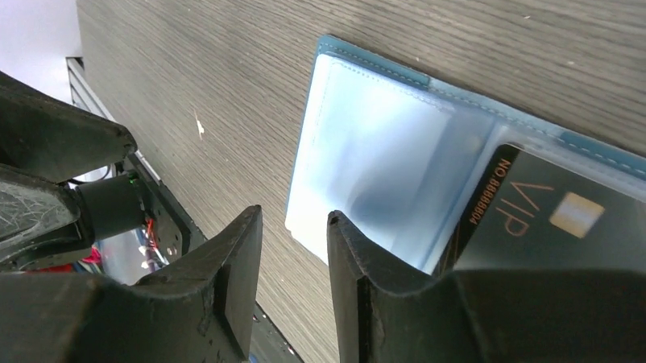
The dark grey credit card sideways from the fingers: how far?
Answer: 74 millimetres to the right
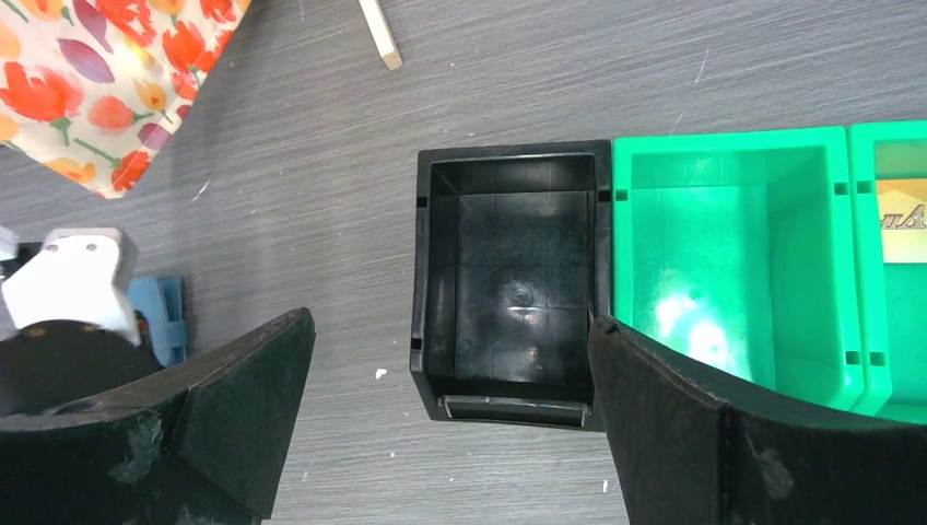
The black bin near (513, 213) sideways from the fingers: how far?
Answer: 46 millimetres to the right
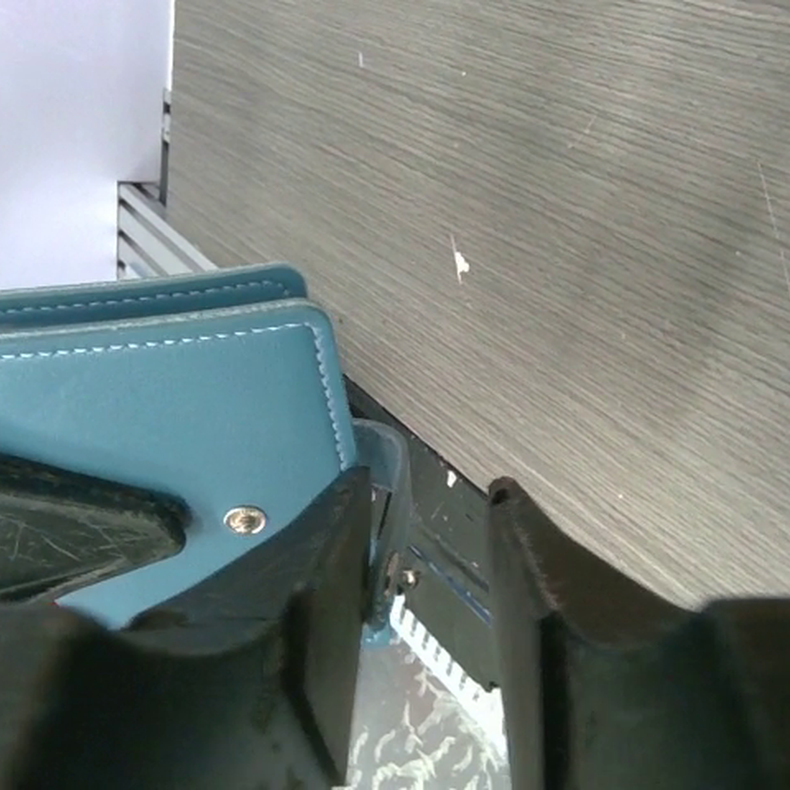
The blue wallet sideways from the fingers: how far?
Answer: 46 millimetres to the left
